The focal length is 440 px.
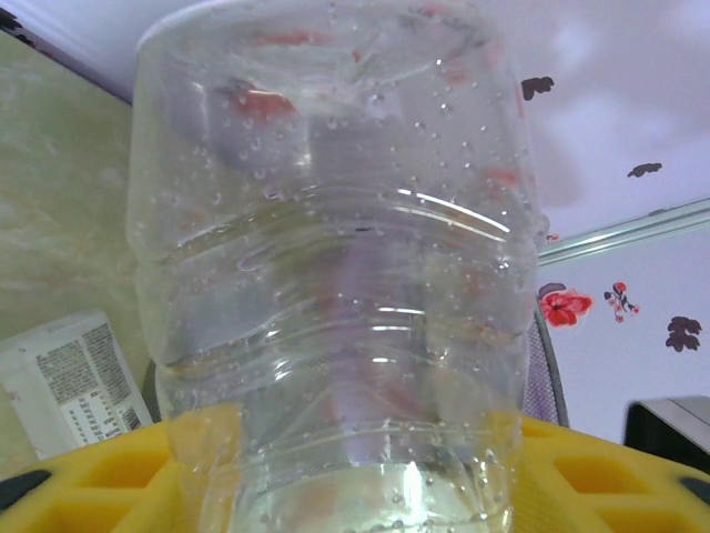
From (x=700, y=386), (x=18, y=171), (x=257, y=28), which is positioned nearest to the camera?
(x=257, y=28)

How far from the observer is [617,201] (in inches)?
27.27

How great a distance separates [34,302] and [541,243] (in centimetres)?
77.2

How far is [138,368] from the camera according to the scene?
0.370 meters

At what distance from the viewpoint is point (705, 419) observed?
4.54 inches

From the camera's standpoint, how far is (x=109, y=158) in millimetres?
401

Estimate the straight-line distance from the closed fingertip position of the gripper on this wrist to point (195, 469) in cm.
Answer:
3.8

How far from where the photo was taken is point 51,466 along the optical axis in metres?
0.065

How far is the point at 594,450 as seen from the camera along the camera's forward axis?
0.070 metres

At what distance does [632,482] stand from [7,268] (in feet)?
1.270

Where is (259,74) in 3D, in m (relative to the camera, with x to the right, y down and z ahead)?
(-0.043, -0.086, 0.195)

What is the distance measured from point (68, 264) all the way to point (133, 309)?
6.3 centimetres

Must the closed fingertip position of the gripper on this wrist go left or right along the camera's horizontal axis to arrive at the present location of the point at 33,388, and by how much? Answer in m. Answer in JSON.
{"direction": "left", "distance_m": 0.196}

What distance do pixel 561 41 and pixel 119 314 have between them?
0.481 meters

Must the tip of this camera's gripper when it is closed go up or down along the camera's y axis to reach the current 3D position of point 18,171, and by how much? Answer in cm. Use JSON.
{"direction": "up", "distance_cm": 10.4}

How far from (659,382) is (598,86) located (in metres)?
0.490

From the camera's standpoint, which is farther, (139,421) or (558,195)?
(558,195)

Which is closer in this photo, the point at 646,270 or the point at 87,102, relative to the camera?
the point at 87,102

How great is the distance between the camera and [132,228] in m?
0.387

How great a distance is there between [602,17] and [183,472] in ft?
1.621

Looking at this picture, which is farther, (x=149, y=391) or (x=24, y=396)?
(x=149, y=391)

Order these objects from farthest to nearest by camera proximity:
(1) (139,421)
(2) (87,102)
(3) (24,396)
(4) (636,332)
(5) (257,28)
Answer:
(4) (636,332) → (2) (87,102) → (1) (139,421) → (3) (24,396) → (5) (257,28)

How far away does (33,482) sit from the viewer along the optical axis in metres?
0.061

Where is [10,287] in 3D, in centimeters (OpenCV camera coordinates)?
(-24.9, 1.5, 31.2)

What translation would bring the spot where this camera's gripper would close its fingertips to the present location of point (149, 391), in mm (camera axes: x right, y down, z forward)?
(-178, 78, 277)

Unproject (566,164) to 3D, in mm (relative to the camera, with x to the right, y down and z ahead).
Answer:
(293, -140, 600)

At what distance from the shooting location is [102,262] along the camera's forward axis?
37.1 cm
